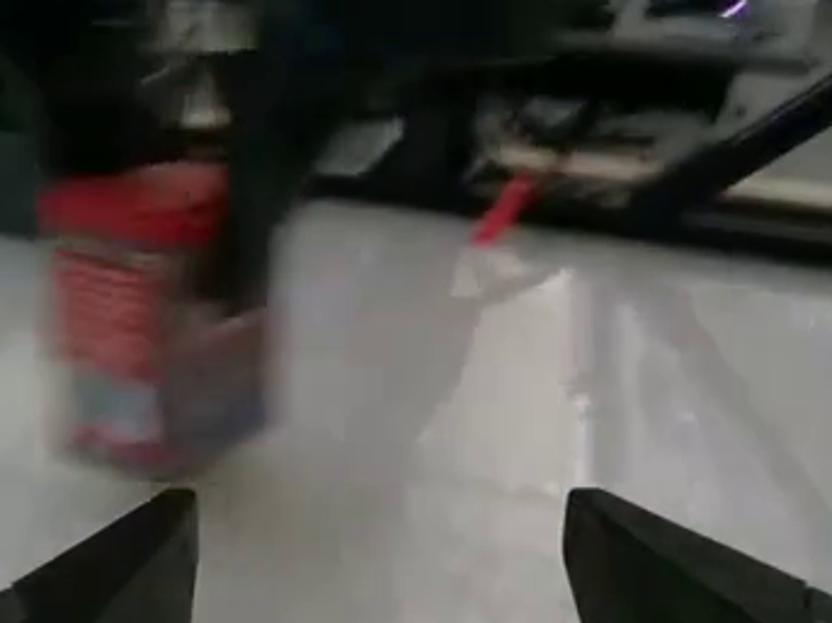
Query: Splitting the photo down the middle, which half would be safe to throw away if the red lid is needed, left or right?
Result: right
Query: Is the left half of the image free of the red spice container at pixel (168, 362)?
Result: no
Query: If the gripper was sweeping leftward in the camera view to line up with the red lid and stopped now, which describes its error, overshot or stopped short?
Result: stopped short
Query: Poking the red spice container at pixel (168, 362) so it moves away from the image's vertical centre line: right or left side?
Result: right
